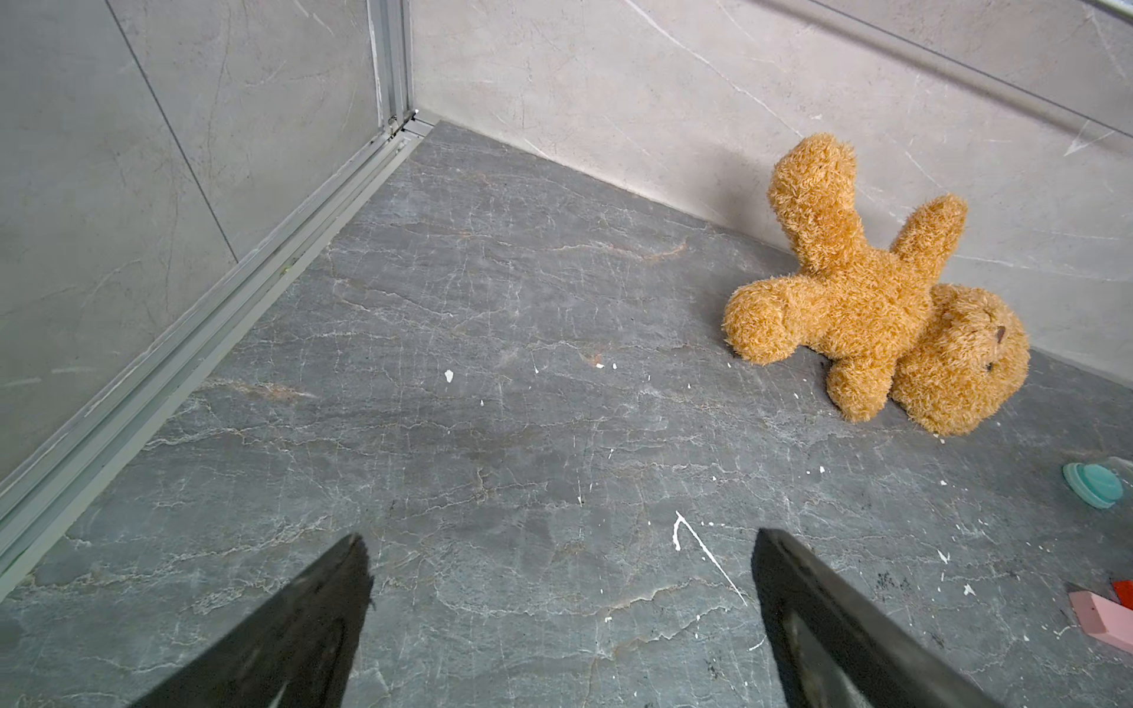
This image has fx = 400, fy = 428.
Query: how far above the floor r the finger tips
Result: ~0.174 meters
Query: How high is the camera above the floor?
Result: ~0.278 meters
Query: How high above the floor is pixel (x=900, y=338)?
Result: ~0.058 meters
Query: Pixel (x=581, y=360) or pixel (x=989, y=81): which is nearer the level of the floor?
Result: Pixel (x=581, y=360)
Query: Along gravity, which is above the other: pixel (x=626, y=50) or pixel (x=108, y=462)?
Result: Pixel (x=626, y=50)
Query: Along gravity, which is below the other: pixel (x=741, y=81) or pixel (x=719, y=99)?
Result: Pixel (x=719, y=99)
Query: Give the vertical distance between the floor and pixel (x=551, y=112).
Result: ~0.040 meters
